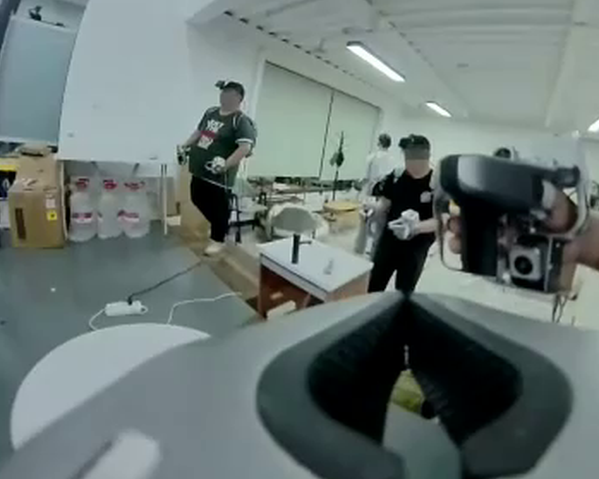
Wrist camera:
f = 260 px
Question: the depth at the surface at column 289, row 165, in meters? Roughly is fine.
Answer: 4.82 meters.

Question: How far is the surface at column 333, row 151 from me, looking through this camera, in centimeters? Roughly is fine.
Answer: 537 centimeters.

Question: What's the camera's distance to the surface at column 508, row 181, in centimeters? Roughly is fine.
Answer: 12 centimeters.

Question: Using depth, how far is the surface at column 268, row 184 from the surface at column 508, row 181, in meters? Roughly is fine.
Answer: 4.29 meters.

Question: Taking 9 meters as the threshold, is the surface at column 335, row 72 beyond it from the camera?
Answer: No.

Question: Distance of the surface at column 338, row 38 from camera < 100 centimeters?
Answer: No.

